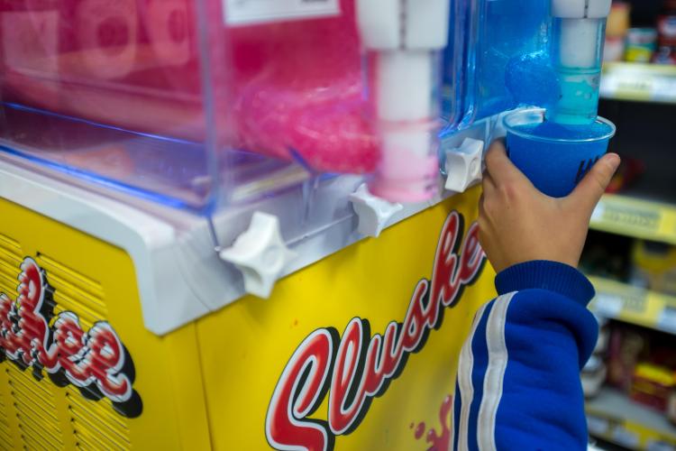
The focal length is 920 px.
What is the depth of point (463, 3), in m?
0.606
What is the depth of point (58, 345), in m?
0.564
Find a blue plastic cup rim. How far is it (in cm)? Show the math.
Pixel: (540, 118)
Edges: (502, 120), (614, 135)
Size in the image = √((614 - 502)² + (135 - 120)²) = 113 px
Physical size ≈ 8.5 cm
Depth = focal length · physical size / size in the image = 920 · 8.5 / 113 = 69.2 cm
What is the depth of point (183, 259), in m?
0.485
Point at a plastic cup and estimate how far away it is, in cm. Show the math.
Pixel: (554, 149)
Edges: (507, 142), (602, 155)
Size in the image = √((602 - 507)² + (155 - 142)²) = 96 px
Physical size ≈ 6.6 cm
Depth = focal length · physical size / size in the image = 920 · 6.6 / 96 = 63.2 cm
